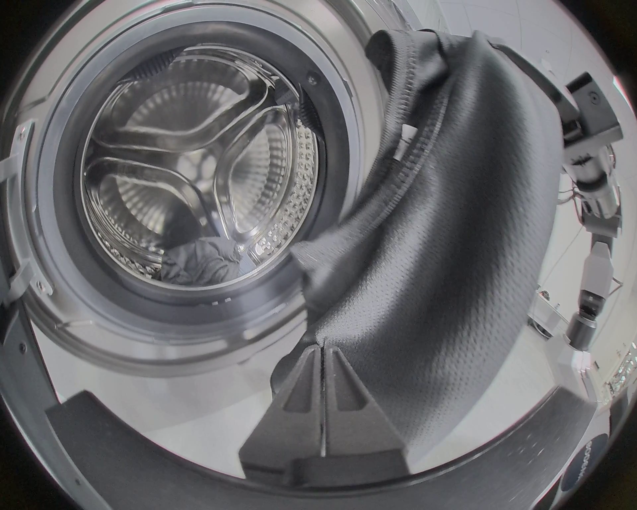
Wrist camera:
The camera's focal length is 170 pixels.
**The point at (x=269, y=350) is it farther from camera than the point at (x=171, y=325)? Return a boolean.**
true

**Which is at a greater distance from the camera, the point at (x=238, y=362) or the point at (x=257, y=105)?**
point at (x=257, y=105)

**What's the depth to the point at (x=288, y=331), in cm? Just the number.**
28.7

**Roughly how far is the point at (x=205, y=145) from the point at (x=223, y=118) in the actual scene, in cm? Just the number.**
7.1

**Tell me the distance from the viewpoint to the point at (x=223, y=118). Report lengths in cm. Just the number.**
27.4

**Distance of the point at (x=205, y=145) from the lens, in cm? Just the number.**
27.8

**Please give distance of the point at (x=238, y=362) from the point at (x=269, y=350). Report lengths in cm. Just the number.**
6.0

